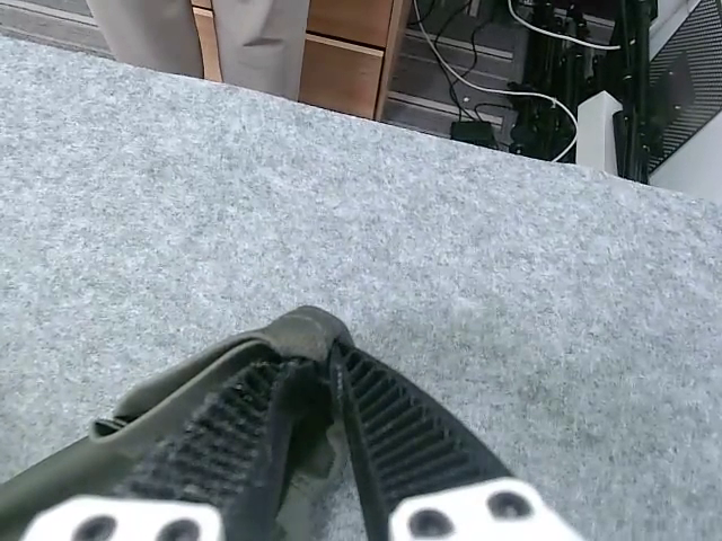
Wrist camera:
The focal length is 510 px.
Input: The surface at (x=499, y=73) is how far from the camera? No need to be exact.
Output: Close to 120 cm.
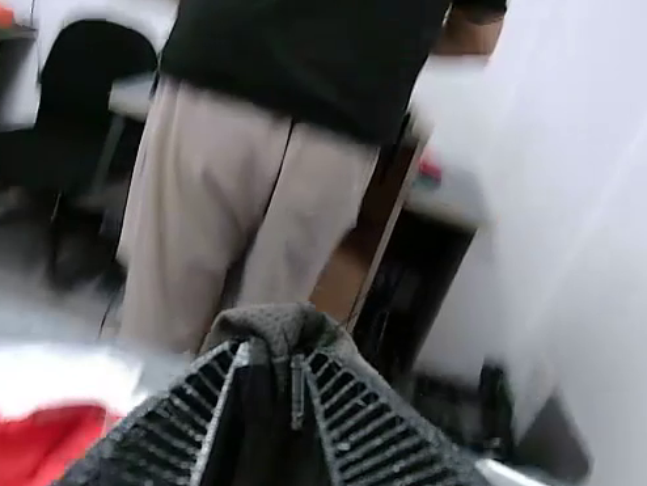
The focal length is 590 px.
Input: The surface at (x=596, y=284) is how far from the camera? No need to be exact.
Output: Close to 117 cm.
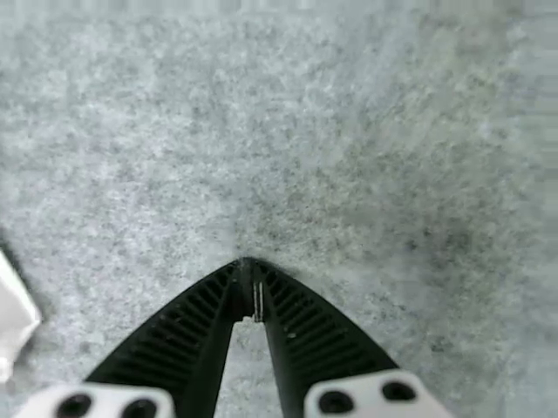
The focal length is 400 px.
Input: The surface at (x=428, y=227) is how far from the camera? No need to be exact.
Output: Close to 12 cm.
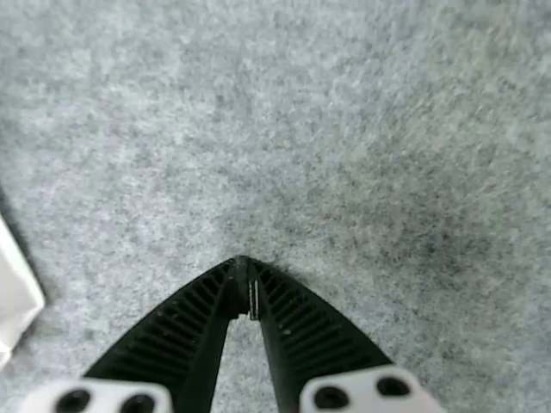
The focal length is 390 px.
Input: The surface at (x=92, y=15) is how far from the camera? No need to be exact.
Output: Close to 9 cm.
